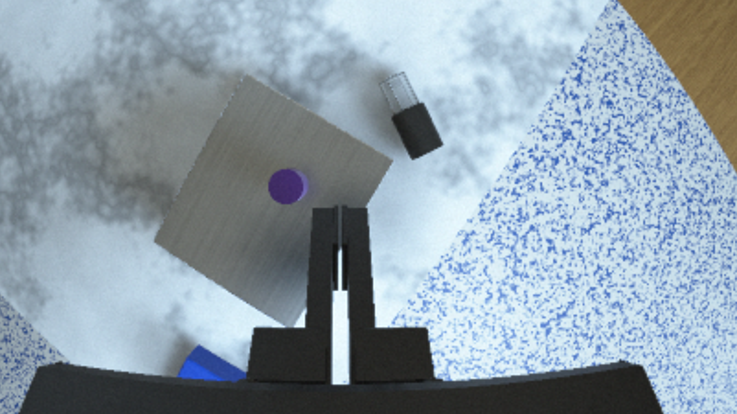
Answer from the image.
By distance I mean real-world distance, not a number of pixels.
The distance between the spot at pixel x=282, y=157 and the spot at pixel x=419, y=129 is 5.8 centimeters.
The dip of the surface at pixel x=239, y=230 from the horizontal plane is 0°.
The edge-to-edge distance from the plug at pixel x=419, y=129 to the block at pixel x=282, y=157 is 0.8 centimeters.
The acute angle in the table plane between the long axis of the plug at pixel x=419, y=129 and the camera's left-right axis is 64°.
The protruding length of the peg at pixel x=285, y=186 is 1.5 centimeters.
